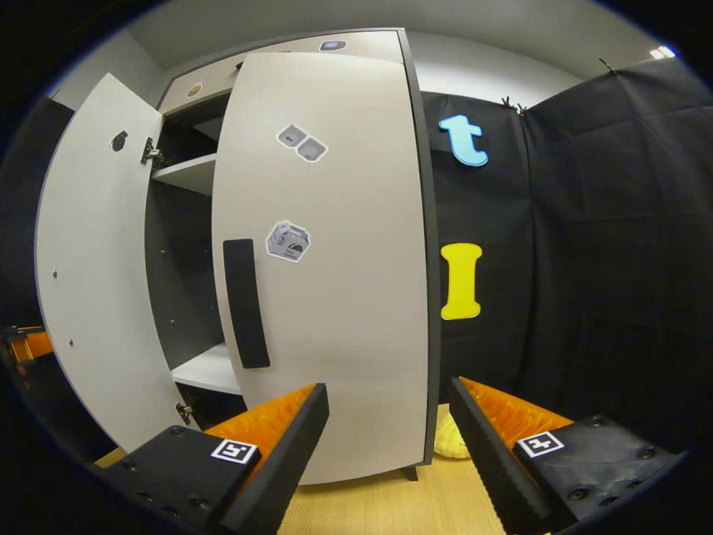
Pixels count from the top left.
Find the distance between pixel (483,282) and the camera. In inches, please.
It's 40.4 in away.

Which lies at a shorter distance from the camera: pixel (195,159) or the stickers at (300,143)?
The stickers at (300,143) is in front.

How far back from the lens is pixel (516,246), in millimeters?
About 1027 mm from the camera.

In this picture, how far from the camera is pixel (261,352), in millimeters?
It's roughly 289 mm from the lens.

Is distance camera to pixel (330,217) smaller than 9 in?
nope

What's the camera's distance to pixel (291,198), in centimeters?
I'd estimate 29.2 cm.

